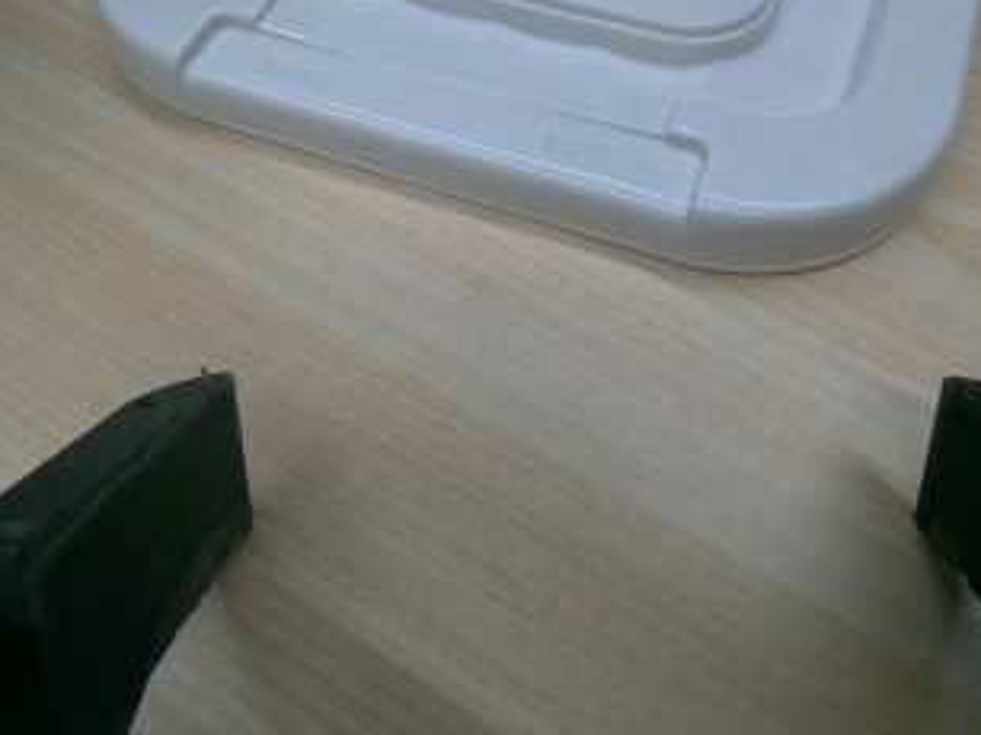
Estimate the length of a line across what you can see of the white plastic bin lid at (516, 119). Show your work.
True size ≈ 13.1 cm
Opposite edges: (209, 119), (957, 119)
Apparent size = 957 − 209 = 748 px
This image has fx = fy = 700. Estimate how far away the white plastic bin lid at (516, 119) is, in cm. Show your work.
Depth = focal length × true size ÷ apparent size = 700 × 13.1 ÷ 748 = 12.3 cm
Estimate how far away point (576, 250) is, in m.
0.12
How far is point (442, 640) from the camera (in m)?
0.09
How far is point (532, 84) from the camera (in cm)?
12.5
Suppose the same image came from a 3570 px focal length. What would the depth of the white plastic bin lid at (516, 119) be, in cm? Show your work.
Depth = focal length × true size ÷ apparent size = 3570 × 13.1 ÷ 748 = 62.5 cm
